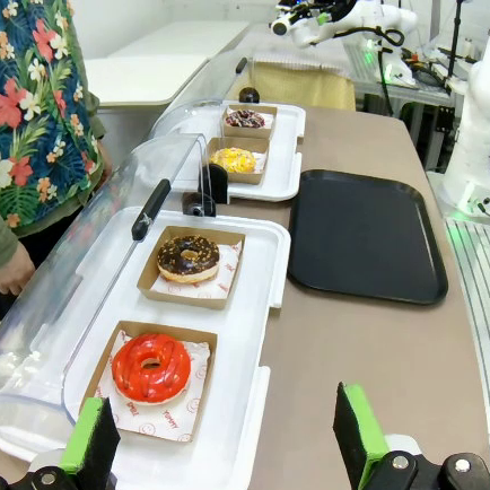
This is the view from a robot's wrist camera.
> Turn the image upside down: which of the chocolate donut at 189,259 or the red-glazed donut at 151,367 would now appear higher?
the red-glazed donut
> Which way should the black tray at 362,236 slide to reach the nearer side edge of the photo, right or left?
right
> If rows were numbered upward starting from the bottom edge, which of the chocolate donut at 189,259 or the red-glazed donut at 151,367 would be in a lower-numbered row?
the red-glazed donut
